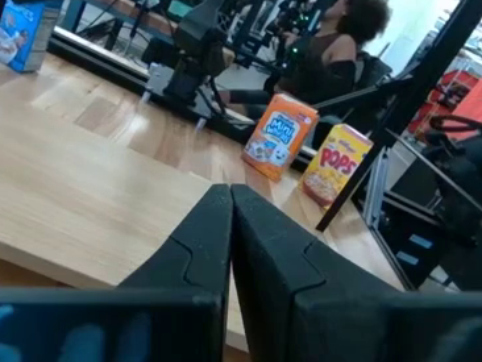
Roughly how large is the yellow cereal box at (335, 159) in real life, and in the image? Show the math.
Physical size: about 12.9 cm
Edges: (310, 197), (356, 130)
Size in the image = sqrt((356 - 310)^2 + (197 - 130)^2) = 81 px
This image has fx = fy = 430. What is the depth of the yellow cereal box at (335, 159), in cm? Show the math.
Depth = focal length * physical size / size in the image = 430 * 12.9 / 81 = 68.5 cm
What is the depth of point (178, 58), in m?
0.749
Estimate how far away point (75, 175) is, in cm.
35.5
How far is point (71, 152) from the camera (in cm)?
38.6
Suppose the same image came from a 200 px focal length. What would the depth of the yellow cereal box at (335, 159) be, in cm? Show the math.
Depth = focal length * physical size / size in the image = 200 * 12.9 / 81 = 31.9 cm
